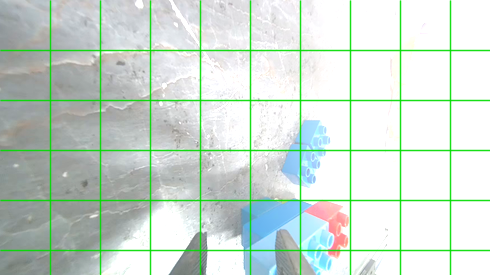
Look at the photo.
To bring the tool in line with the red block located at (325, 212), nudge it right.
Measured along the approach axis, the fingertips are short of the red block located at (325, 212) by 4.3 cm.
